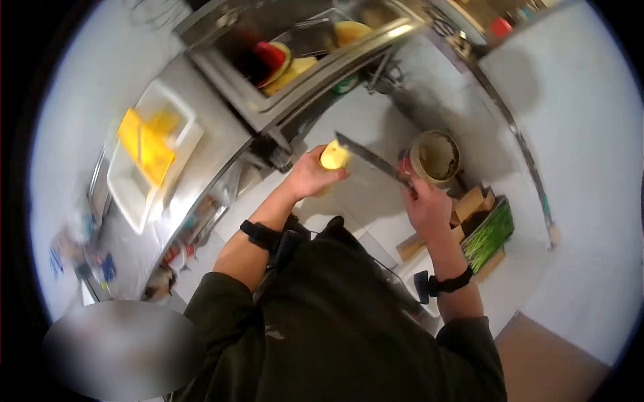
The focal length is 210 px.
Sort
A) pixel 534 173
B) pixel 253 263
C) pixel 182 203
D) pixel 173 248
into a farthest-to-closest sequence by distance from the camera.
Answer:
pixel 173 248 > pixel 534 173 > pixel 182 203 > pixel 253 263

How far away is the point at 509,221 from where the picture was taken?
1061mm

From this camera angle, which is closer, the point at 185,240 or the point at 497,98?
the point at 497,98

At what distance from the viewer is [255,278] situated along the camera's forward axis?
0.30m

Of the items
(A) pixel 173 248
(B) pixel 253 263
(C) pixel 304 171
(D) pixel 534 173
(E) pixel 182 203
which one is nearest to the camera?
(B) pixel 253 263

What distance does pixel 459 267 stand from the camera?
337 mm

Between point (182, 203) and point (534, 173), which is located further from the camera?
point (534, 173)

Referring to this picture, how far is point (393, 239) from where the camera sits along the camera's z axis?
1350 millimetres

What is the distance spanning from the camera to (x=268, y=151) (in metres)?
0.99

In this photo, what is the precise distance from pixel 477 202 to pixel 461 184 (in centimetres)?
39.1

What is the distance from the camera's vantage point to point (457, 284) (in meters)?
0.33

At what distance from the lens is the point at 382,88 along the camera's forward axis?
1.26 m

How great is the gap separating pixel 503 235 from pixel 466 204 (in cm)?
42.8

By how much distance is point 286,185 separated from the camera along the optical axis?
1.160 feet

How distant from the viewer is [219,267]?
28.5 centimetres

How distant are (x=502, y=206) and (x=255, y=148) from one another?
1476 millimetres

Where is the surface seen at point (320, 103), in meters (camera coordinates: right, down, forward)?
(-0.153, -0.631, 1.210)

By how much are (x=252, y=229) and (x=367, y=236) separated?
1.12 m

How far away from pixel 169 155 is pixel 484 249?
5.252 ft

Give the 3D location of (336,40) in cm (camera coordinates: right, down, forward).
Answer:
(-3.8, -71.3, 70.0)

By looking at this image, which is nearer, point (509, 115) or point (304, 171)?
point (304, 171)

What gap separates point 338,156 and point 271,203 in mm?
148

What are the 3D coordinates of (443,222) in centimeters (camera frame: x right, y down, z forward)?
(17.5, 3.6, 33.6)
